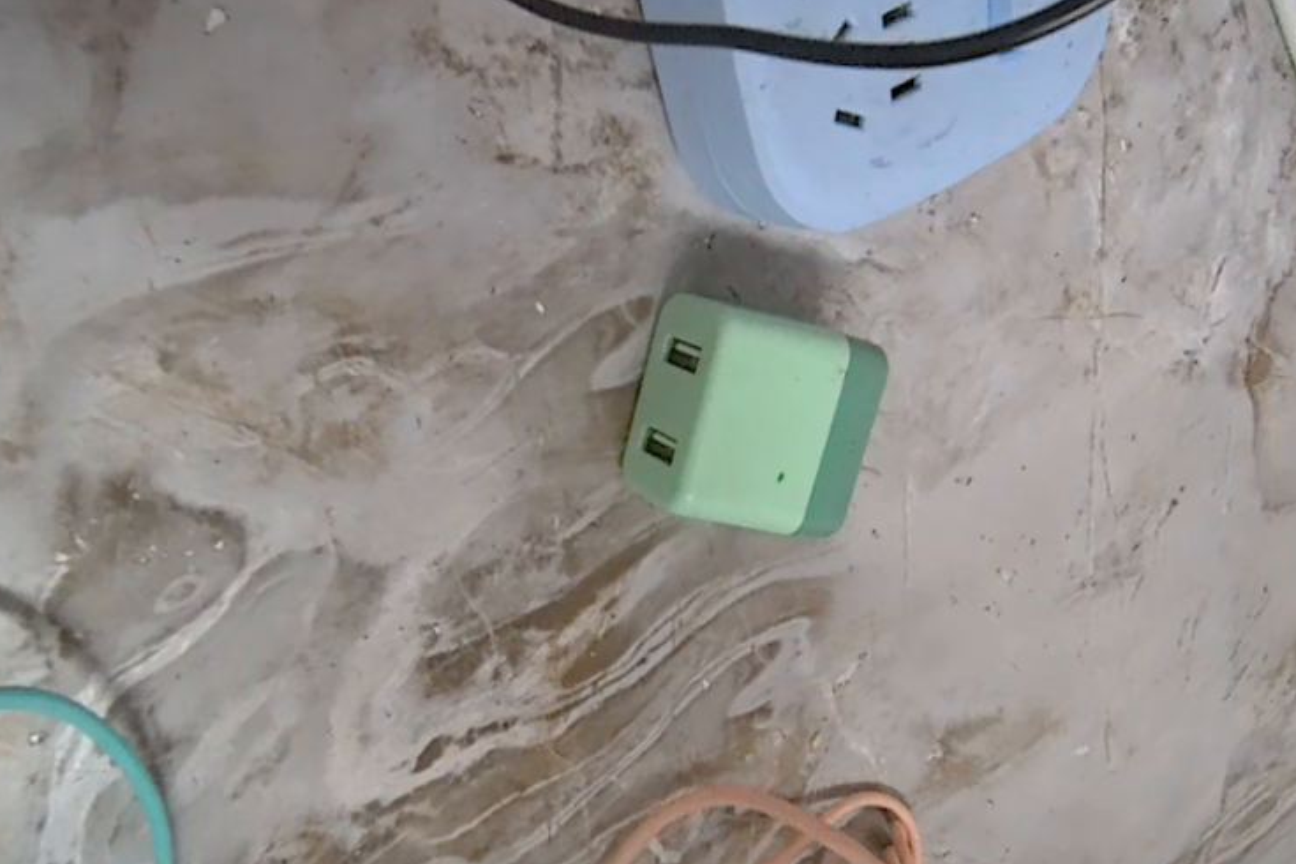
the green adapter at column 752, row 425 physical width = 0.049 m
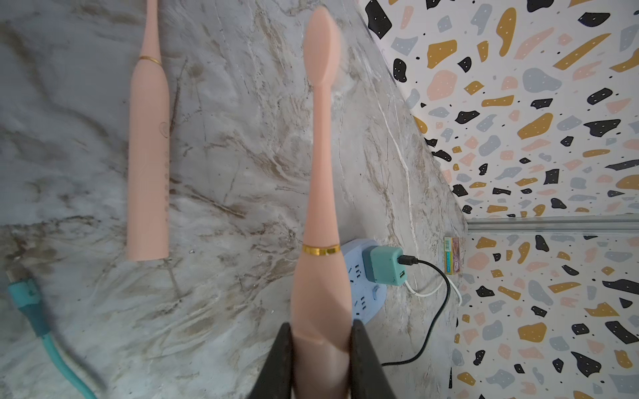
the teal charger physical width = 0.047 m
